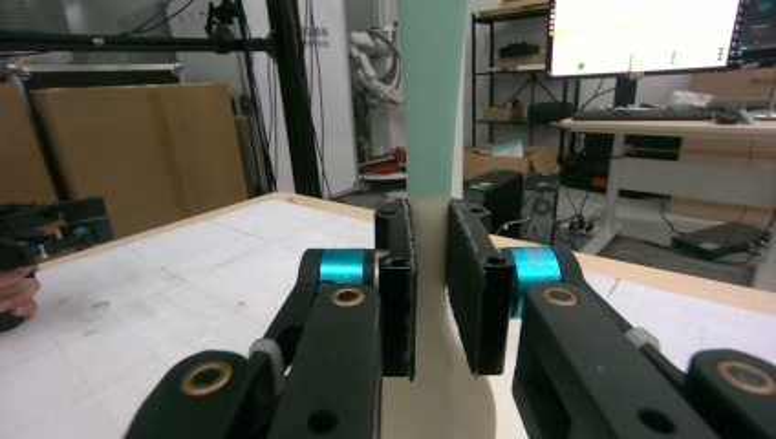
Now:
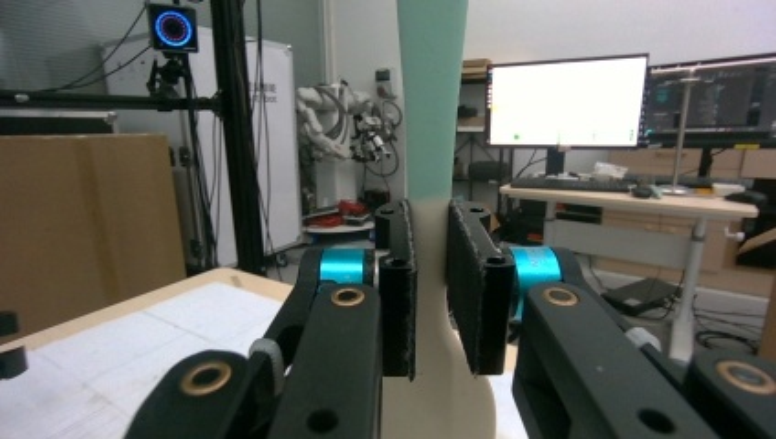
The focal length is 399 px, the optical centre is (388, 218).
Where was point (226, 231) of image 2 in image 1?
[284, 172]
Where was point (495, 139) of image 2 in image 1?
[557, 71]
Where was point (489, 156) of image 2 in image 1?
[551, 95]
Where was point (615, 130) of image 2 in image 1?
[701, 49]
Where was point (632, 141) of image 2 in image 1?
[721, 62]
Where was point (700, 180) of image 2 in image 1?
out of view
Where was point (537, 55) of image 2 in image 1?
out of view
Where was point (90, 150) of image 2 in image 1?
[161, 99]
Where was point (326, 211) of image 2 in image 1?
[382, 158]
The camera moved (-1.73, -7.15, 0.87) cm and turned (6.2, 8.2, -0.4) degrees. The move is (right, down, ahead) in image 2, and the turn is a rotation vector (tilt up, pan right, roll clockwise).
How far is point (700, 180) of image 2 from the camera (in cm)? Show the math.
Same point in image 1: out of view, so can't triangulate
Depth by eye ≈ 150.6 cm
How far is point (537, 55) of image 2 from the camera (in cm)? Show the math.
Same point in image 1: out of view, so can't triangulate
Depth by eye ≈ 278.3 cm
